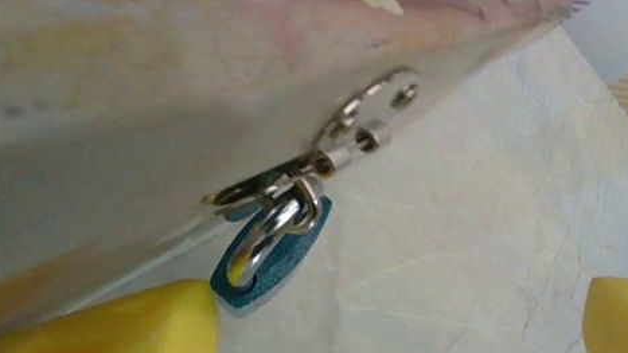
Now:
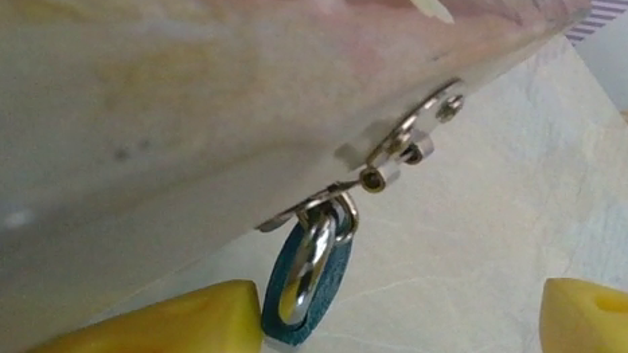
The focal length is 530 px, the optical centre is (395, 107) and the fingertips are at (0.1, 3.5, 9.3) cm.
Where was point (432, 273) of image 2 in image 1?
[443, 249]
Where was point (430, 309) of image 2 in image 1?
[445, 282]
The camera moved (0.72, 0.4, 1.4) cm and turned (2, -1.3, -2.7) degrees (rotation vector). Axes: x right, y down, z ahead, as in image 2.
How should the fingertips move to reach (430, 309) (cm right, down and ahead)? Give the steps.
Same point in image 1: (445, 282)
Lens distortion: small
With the camera's turn undone = (445, 282) rotated by (-2, 1.3, 2.7) degrees = (449, 306)
Disparity in x = 449 - 430 = 19 px
Pixels from centre = 449 - 395 = 54 px
Depth = (focal length * move right - pixels from centre * move ahead) / disparity = (530 * 0.72 - 54 * 1.4) / 19 = (381.6 - 75.6) / 19 = 306 / 19 = 16.1 cm
Right of the camera = (x - centre x) * depth / focal length = (430 - 395) * 16.1 / 530 = 1.1 cm
Down from the camera = (y - centre y) * depth / focal length = (309 - 107) * 16.1 / 530 = 6.1 cm
Offset = (right, down, depth) - fingertips = (1.1, 6.1, 16.1) - (0.1, 3.5, 9.3) = (1.0, 2.6, 6.8) cm
Between the fingers? no
